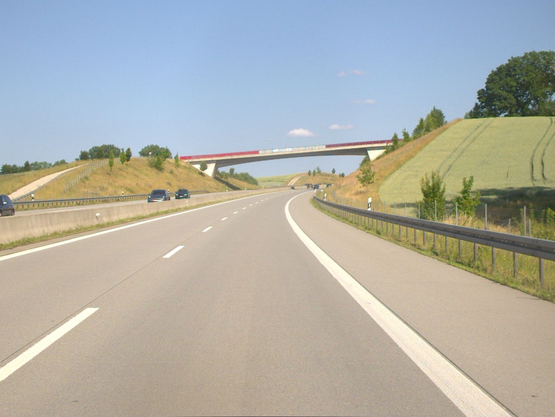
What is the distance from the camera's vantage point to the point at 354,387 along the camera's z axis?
9.39m

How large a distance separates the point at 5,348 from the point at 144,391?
290cm

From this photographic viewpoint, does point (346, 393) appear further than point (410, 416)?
Yes

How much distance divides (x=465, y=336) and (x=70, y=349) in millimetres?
4267

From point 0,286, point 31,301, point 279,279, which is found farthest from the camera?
point 279,279

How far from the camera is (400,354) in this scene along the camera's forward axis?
11308mm

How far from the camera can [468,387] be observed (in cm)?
941

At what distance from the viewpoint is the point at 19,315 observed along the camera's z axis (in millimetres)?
14406

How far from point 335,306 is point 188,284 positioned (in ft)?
13.1

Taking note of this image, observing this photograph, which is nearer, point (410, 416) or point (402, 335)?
point (410, 416)

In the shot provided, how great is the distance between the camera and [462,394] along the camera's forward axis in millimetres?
9130

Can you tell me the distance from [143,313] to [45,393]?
5.87 m

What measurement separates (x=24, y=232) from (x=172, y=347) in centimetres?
2253

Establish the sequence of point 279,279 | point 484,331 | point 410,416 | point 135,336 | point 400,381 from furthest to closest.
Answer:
1. point 279,279
2. point 484,331
3. point 135,336
4. point 400,381
5. point 410,416

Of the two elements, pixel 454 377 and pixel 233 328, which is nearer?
pixel 454 377

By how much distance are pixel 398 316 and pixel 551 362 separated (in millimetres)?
4025

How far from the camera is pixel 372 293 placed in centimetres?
1823

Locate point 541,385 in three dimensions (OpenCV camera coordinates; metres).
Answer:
(2.11, 1.40, 9.51)

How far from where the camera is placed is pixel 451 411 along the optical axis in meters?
8.41

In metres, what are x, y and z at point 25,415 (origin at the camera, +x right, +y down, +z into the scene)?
(-1.72, 1.40, 8.13)

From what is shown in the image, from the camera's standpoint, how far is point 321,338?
12.6m

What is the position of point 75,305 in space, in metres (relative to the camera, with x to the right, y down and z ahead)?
(-2.71, 1.28, 15.88)

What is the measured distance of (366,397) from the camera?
9.04 m
